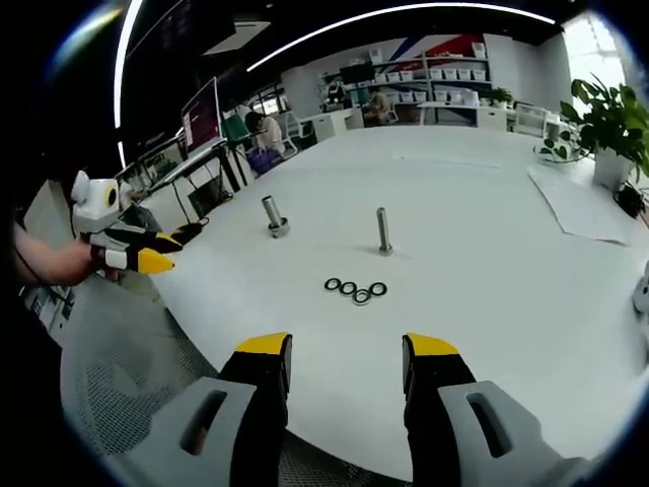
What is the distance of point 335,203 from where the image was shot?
1.323ft

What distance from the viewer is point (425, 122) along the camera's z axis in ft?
13.154

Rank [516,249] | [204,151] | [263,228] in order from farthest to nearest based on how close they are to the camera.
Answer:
[204,151]
[263,228]
[516,249]

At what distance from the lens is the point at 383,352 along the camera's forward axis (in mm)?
164

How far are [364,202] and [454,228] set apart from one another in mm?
169

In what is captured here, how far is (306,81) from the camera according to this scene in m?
4.515

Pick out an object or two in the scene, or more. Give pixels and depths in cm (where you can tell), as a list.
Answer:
- mesh chair [122,375]
- white table [487,304]: 16.8 cm
- potted plant [608,122]
- thin threaded stud [383,231]: 24.4 cm

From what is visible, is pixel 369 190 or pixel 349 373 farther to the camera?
pixel 369 190

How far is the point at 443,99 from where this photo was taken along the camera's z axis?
3.585m

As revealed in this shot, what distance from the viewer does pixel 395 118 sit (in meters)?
3.789

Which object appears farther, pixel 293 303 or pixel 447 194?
pixel 447 194

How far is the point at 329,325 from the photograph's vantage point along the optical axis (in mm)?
200

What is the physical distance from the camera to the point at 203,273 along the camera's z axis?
0.323 meters

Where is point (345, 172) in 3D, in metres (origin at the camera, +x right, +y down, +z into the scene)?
(0.016, -0.176, 0.525)

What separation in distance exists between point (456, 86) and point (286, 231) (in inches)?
204.21

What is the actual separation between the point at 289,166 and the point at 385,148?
33.9 centimetres

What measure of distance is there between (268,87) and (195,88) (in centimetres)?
231.4

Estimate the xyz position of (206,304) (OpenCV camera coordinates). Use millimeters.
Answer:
(-192, 90, 258)
